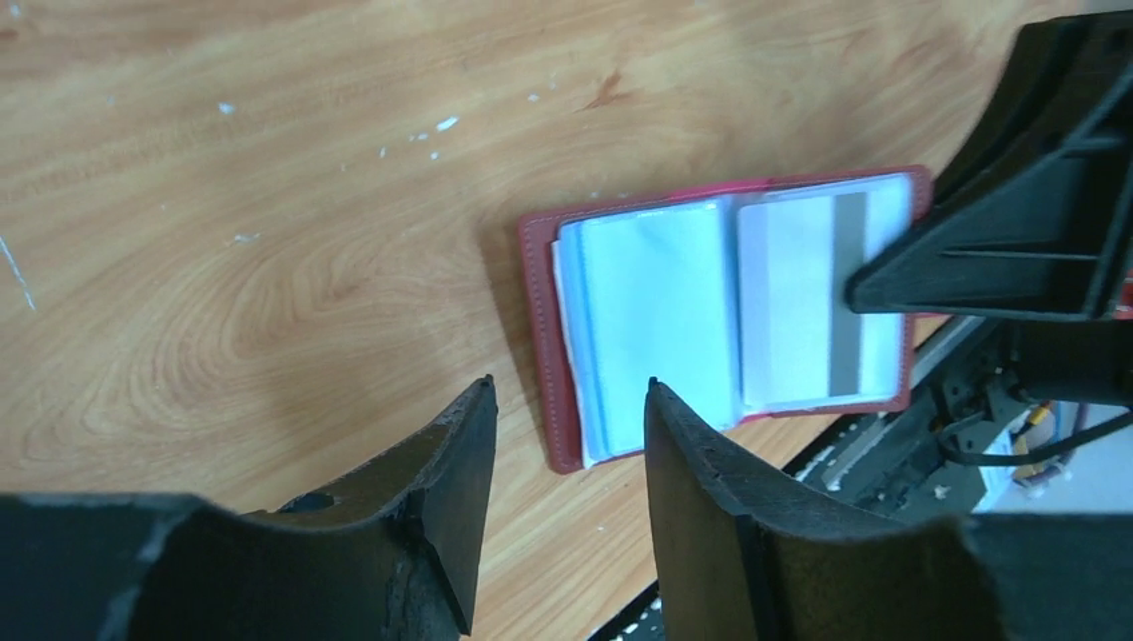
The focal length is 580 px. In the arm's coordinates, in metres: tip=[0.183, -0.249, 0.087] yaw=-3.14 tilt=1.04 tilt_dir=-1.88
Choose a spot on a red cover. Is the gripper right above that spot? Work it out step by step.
Red cover: pixel (540, 223)
Spot straight below the gripper: (475, 383)
Error right in the image ≈ 0.017 m
Error up in the image ≈ 0.060 m
Image right, in the arm's axes = (cos(yaw), sin(yaw)) = (cos(-3.14), sin(-3.14)) = (-1.000, -0.002)
Image up, in the arm's axes = (-sin(yaw), cos(yaw)) = (0.002, -1.000)
Move = error right × image right + error up × image up = 0.017 × (-1.000, -0.002) + 0.060 × (0.002, -1.000) = (-0.017, -0.060) m
Target = tip + move = (0.183, -0.249) + (-0.017, -0.060) = (0.166, -0.309) m
Distance to move = √((-0.017)² + (-0.060)²) = 0.062 m
Lined up (within 0.02 m)? 0.062 ≥ 0.02, so no
